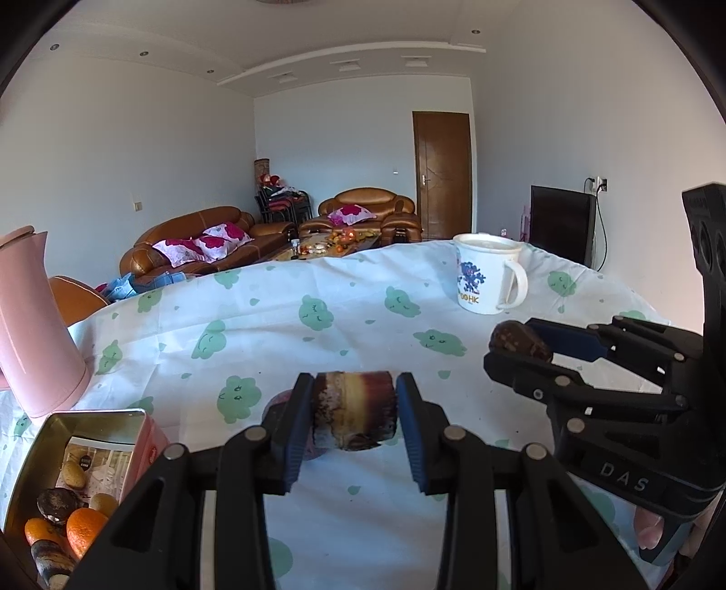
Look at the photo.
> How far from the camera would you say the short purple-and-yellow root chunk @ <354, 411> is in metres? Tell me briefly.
0.108 m from the camera.
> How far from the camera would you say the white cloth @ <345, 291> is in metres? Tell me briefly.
0.394 m from the camera.
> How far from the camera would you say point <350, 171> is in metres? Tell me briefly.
3.891 m from the camera.
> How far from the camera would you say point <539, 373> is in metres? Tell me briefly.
0.105 m from the camera.
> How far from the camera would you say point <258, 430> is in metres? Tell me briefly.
0.078 m from the camera.
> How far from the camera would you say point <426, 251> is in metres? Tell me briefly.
0.449 m from the camera.
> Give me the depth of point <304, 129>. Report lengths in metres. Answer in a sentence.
The depth is 3.692 m.
